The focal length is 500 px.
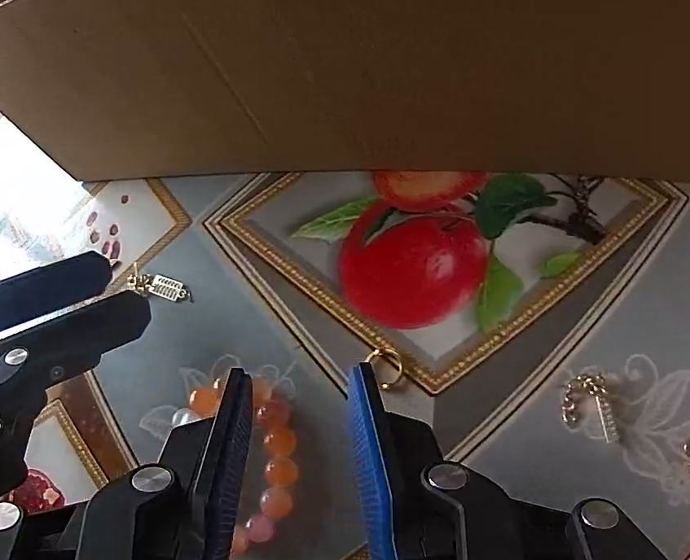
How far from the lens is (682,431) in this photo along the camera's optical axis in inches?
4.72

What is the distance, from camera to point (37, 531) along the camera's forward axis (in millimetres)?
64

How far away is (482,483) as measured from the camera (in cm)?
7.7

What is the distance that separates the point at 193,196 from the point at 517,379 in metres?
0.148

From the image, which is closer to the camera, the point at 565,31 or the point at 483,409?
the point at 565,31

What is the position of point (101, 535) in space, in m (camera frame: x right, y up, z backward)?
(-0.035, -0.038, -0.060)

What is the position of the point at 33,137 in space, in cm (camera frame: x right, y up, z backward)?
(-14.4, 6.7, -19.4)

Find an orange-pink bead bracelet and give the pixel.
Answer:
(276, 460)

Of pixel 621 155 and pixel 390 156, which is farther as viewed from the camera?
pixel 390 156

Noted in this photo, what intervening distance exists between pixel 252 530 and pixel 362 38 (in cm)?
14.3

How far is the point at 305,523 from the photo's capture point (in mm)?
139

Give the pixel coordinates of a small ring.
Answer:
(386, 367)

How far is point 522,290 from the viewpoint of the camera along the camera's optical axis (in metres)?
0.153

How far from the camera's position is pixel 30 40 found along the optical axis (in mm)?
131

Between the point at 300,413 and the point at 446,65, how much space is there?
11.3cm

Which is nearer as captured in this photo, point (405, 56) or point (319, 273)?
point (405, 56)

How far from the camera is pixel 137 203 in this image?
0.214m

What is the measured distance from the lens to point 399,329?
0.520 feet

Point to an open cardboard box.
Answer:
(410, 37)

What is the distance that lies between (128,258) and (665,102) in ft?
0.688
